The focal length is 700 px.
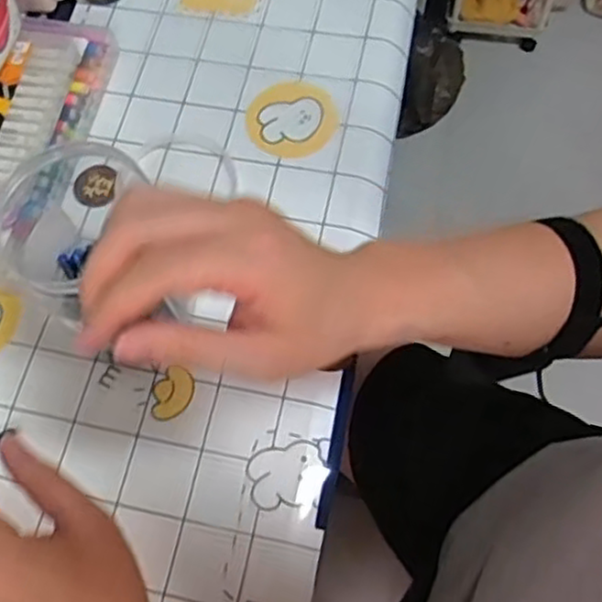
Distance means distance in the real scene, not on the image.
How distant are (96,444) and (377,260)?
26.6cm

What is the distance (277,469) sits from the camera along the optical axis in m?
0.498

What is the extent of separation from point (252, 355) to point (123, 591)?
5.12 inches

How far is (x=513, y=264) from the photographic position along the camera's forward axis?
1.304ft

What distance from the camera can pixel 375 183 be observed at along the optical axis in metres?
0.596

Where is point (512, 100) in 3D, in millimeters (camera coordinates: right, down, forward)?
(489, -465, 1636)

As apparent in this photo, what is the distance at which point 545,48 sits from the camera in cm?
162.7

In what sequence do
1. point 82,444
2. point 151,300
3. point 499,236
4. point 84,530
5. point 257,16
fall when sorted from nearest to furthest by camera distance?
point 151,300 < point 84,530 < point 499,236 < point 82,444 < point 257,16

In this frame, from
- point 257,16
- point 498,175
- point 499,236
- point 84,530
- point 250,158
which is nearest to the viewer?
point 84,530

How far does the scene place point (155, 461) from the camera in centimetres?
50.3

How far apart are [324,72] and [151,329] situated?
406 mm

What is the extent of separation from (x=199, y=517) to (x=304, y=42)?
1.421 ft

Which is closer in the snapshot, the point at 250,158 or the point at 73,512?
the point at 73,512

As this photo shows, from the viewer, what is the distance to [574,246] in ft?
1.387

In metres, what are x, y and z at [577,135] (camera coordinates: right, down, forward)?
(0.641, -0.386, 1.647)

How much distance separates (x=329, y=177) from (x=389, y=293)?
262 millimetres

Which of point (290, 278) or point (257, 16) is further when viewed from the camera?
point (257, 16)

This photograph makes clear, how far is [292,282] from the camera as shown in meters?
0.316

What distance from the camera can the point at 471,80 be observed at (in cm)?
162.8

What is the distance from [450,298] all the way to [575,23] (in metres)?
1.525

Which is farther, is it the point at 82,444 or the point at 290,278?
the point at 82,444

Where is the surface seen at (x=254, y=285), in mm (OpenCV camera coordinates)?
(-21, -7, 307)

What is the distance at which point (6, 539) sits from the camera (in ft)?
1.057
